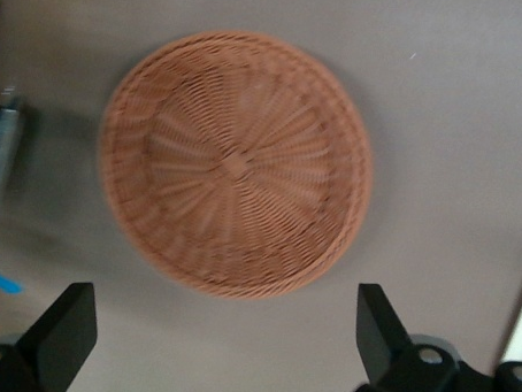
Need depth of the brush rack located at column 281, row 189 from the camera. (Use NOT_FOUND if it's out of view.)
NOT_FOUND
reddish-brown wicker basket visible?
yes
